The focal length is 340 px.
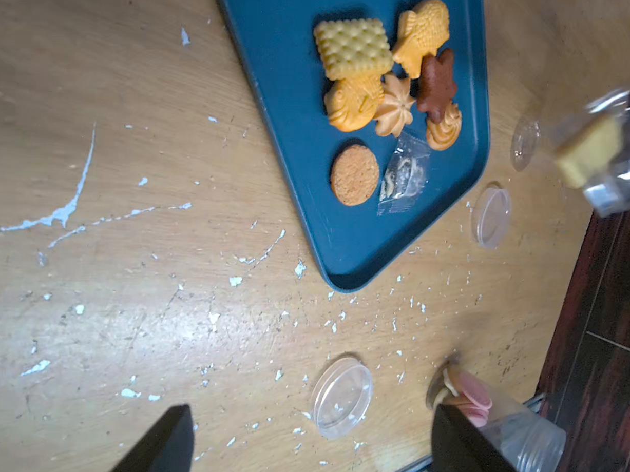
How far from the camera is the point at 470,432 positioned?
0.278 feet

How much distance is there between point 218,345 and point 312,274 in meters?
0.082

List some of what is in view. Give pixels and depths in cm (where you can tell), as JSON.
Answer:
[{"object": "small clear packet", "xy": [403, 174]}, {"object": "cookies", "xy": [390, 86], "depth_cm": 24.9}, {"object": "tan cookie", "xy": [590, 158]}]

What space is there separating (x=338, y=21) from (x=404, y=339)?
0.930 feet

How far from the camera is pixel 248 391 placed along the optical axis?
25.3cm

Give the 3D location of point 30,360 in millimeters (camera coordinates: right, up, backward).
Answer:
(-137, -56, -164)

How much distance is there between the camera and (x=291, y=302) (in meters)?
0.257

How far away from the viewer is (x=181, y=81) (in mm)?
174

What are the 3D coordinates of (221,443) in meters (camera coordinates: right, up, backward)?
(-0.068, -0.139, -0.249)

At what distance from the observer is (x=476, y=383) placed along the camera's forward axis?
0.412 m

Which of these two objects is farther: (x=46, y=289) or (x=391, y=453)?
(x=391, y=453)

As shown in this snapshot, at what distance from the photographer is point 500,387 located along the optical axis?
0.582 meters

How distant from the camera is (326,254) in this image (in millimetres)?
262

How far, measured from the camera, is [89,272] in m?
0.170

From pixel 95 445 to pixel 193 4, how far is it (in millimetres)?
229

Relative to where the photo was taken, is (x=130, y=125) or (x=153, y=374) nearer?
(x=130, y=125)

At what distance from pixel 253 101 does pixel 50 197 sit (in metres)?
0.112

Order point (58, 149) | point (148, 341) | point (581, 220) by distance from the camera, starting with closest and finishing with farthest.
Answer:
point (58, 149) < point (148, 341) < point (581, 220)
